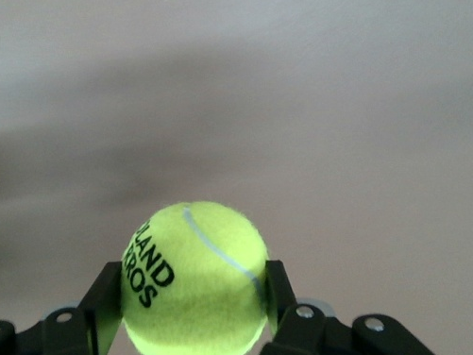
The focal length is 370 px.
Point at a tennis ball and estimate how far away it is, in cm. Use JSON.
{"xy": [194, 301], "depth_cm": 13.1}
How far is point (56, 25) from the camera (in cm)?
36.9
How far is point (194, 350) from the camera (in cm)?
13.2
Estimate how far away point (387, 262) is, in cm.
43.8
